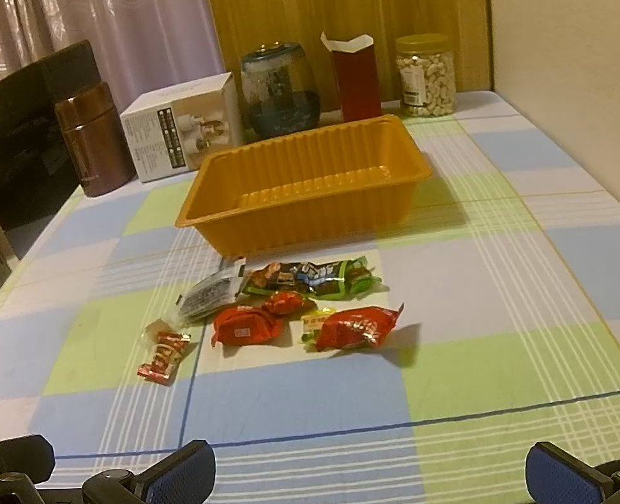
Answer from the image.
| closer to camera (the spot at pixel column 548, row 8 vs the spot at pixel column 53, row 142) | the spot at pixel column 548, row 8 |
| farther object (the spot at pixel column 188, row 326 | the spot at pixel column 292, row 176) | the spot at pixel column 292, row 176 |
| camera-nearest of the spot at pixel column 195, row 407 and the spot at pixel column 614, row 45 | the spot at pixel column 195, row 407 |
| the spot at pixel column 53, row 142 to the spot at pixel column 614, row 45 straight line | 43 inches |
